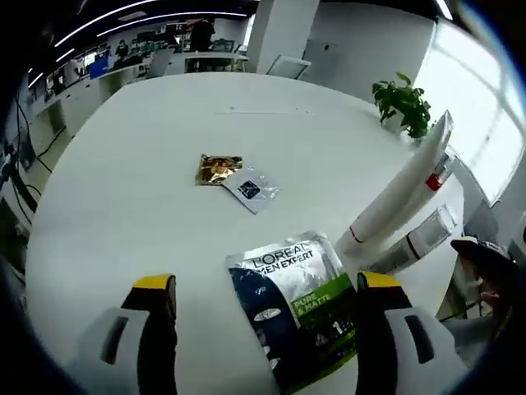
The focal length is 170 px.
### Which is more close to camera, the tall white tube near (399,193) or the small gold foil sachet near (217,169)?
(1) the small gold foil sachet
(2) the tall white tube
2

